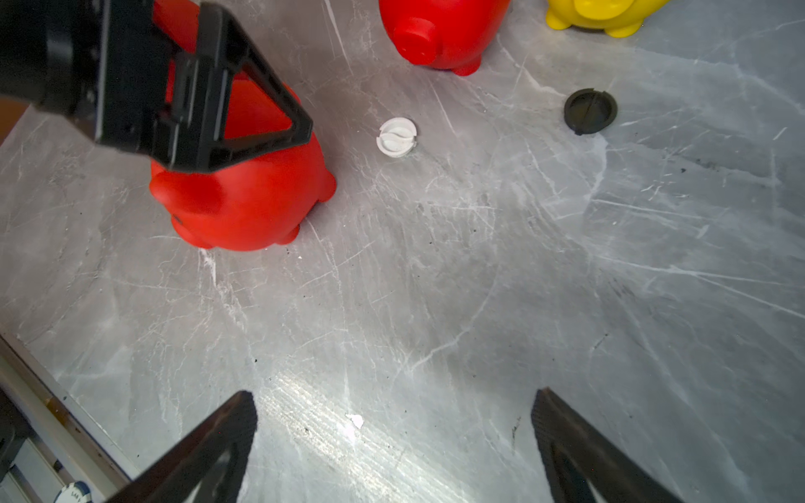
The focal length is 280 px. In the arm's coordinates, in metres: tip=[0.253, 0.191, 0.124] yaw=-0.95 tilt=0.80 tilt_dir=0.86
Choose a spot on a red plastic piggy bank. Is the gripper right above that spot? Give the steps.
Red plastic piggy bank: at (440, 32)
Going straight down, the gripper lands at: (432, 373)
Error right in the image ≈ 0.020 m
Error up in the image ≈ 0.218 m
Image right, in the arm's axes = (cos(yaw), sin(yaw)) = (cos(-0.95), sin(-0.95)) = (0.582, -0.813)
Image up, in the arm's axes = (-sin(yaw), cos(yaw)) = (0.813, 0.582)
Move = error right × image right + error up × image up = 0.020 × (0.582, -0.813) + 0.218 × (0.813, 0.582) = (0.189, 0.111) m
Target = tip + move = (0.253, 0.191) + (0.189, 0.111) = (0.442, 0.302) m
Distance to move = √(0.189² + 0.111²) = 0.219 m
Lined up (within 0.02 m)? 0.219 ≥ 0.02, so no
